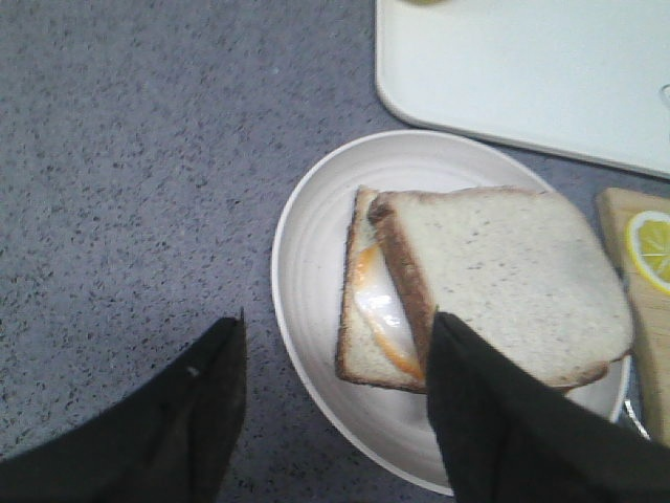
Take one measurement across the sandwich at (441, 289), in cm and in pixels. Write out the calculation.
True span ≈ 15.8 cm
Edge pixels: (343, 289), (622, 289)
Apparent span = 622 − 343 = 279 px
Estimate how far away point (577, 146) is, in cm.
36.8
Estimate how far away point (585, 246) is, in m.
0.295
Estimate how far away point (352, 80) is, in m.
0.353
